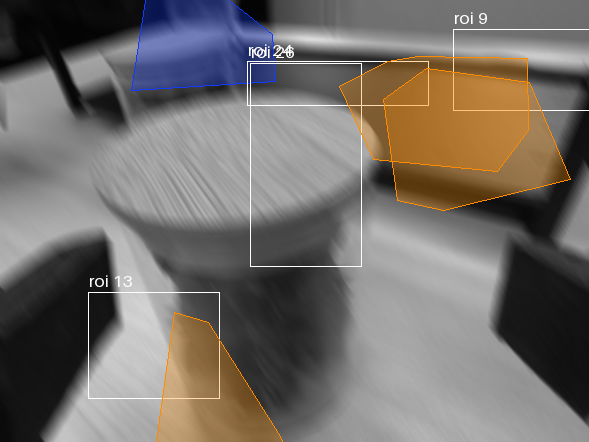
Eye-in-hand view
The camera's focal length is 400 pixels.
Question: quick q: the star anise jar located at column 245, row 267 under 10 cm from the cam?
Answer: Yes.

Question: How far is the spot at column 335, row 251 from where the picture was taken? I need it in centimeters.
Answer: 8.7

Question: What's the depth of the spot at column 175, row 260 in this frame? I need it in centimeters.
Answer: 7.8

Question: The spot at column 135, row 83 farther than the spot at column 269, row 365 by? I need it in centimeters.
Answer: 7.2

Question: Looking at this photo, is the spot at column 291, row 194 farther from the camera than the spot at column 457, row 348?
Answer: No.

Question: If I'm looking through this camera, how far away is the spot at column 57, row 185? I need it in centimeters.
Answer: 26.5

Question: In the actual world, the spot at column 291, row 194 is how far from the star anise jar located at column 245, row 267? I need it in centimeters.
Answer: 1.7

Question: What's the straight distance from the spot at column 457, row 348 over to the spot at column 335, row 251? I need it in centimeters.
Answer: 9.5

